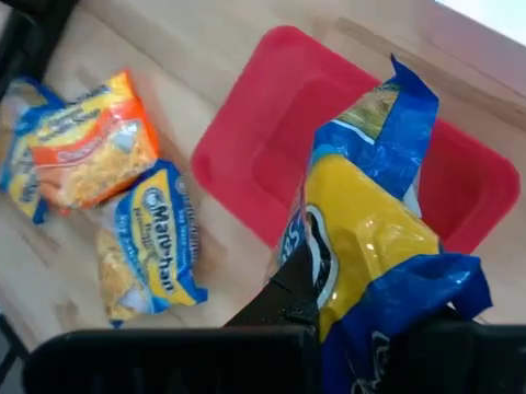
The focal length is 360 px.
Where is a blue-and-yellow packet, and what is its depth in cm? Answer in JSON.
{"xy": [148, 233], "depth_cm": 31.3}
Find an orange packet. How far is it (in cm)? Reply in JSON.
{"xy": [92, 143], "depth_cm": 33.7}
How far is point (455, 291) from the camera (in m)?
0.063
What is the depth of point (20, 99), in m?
0.390
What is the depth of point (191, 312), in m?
0.335
